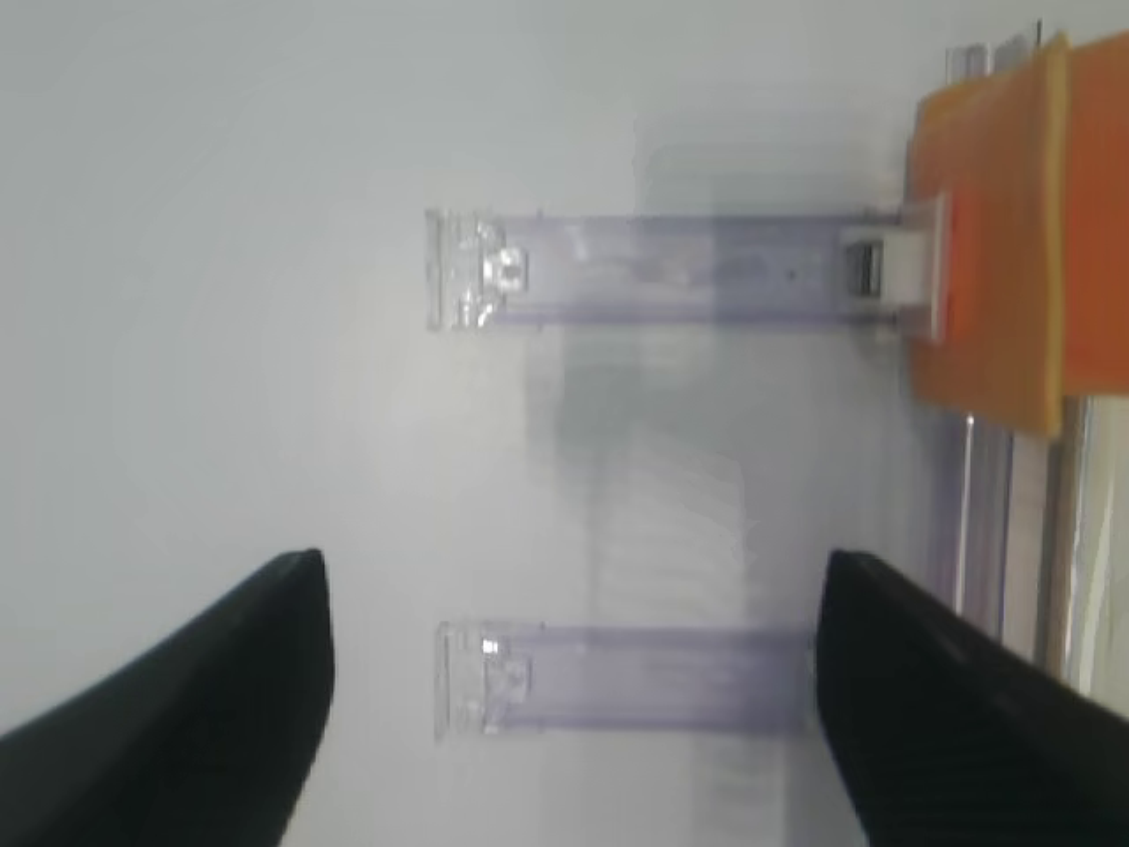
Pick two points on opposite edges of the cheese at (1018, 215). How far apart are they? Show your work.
True size ≈ 8.3 cm
Edges: (1018, 66), (1018, 429)
Apparent size = 429 - 66 = 363 px
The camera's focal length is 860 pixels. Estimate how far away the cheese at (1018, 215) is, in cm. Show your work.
Distance from the camera = focal length × true size / apparent size = 860 × 8.3 / 363 = 19.7 cm
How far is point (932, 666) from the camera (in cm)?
8.6
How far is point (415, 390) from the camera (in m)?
0.295
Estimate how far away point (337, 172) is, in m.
0.290
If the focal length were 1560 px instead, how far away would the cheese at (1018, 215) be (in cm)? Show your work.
Distance from the camera = focal length × true size / apparent size = 1560 × 8.3 / 363 = 35.7 cm
